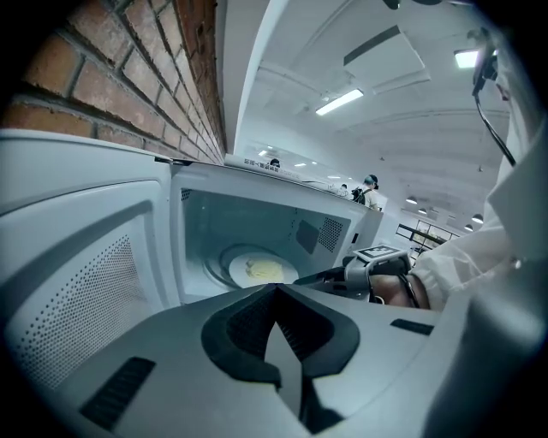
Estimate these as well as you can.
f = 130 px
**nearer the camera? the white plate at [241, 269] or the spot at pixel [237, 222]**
The white plate at [241, 269].

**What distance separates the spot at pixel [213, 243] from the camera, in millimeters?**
364 mm.

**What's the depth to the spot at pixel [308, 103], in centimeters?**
223 cm.

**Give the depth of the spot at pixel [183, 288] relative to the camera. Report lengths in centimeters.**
18 cm.

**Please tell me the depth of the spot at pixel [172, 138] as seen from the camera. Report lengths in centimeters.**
26 cm.

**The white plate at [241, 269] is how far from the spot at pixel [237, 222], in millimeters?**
200 mm.

